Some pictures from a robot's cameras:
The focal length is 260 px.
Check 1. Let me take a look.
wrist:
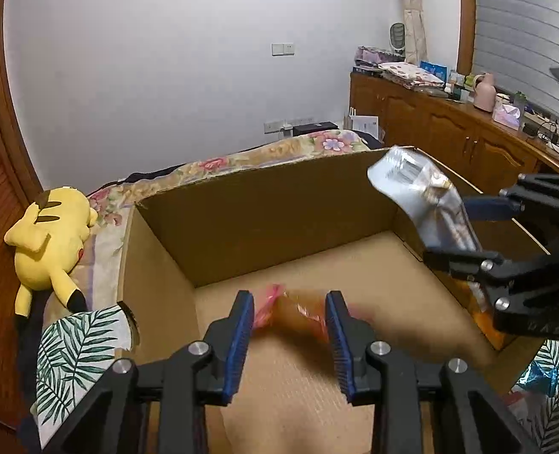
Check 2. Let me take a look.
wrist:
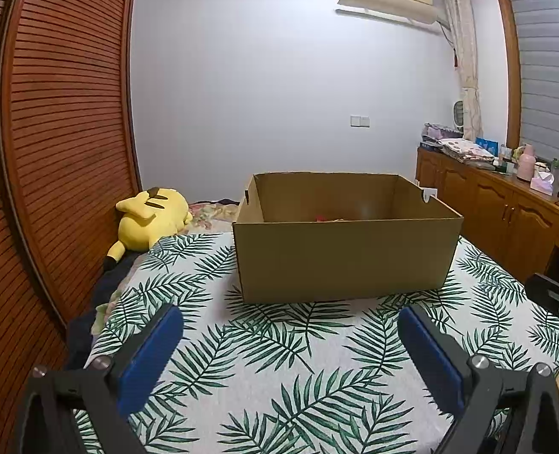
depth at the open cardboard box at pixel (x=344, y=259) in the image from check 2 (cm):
31.3
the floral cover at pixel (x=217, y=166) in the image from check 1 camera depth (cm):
106.7
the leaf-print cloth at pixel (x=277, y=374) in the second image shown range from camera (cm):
24.4
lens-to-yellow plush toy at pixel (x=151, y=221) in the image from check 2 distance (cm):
92.5
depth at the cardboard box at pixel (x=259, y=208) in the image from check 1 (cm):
24.9
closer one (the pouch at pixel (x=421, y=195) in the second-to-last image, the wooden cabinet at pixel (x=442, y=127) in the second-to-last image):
pouch
